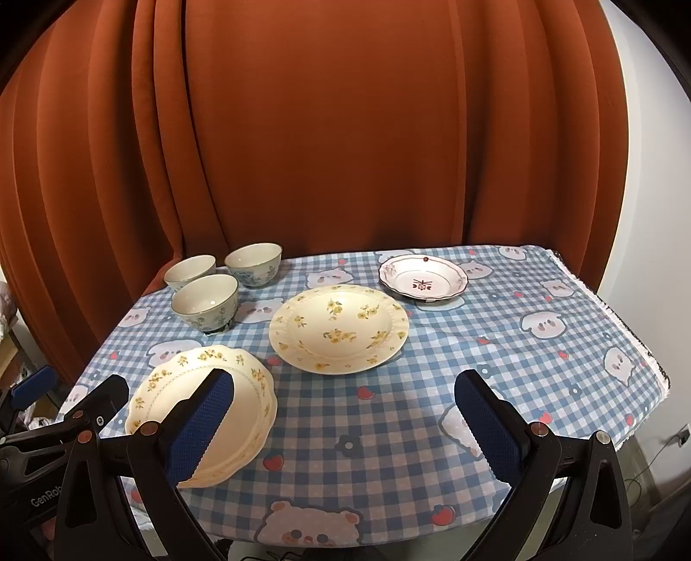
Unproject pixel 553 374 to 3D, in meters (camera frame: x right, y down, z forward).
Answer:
(0.319, 0.120, 0.297)

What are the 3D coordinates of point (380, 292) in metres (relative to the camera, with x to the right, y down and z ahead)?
(0.063, -0.005, 0.451)

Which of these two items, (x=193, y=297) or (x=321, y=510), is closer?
(x=321, y=510)

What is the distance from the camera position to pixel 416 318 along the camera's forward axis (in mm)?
441

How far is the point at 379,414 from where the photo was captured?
29.2 cm

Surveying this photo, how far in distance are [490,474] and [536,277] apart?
516 millimetres

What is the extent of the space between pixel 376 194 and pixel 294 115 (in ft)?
0.860

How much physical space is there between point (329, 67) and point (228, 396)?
1.963 feet

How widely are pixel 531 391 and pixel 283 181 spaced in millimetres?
616

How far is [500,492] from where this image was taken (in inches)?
7.22

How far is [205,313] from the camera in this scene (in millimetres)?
366

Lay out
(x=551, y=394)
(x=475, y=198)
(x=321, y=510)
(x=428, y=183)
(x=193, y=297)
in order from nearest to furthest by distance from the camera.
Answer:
1. (x=321, y=510)
2. (x=551, y=394)
3. (x=193, y=297)
4. (x=428, y=183)
5. (x=475, y=198)

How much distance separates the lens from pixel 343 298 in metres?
0.462

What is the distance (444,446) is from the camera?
0.804 feet

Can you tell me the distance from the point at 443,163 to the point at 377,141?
0.162m

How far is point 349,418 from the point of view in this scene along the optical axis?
0.290 m

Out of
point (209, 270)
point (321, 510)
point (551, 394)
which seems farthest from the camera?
point (209, 270)

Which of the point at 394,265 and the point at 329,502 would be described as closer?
the point at 329,502

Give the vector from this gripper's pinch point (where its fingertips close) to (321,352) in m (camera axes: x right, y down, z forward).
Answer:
(-0.033, 0.044, 0.244)

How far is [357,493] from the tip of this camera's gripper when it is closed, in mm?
180

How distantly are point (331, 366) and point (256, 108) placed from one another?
53.0cm

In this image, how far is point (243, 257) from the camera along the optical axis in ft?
1.866

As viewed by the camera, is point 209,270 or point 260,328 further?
point 209,270

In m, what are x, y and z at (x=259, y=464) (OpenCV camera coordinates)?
(-0.092, 0.185, 0.238)

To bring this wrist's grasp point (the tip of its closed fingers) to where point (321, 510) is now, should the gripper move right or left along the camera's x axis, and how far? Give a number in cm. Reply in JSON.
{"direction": "left", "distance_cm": 2.2}

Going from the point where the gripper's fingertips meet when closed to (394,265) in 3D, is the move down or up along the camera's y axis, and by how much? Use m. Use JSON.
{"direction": "up", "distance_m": 0.100}

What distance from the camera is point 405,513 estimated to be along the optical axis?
187mm
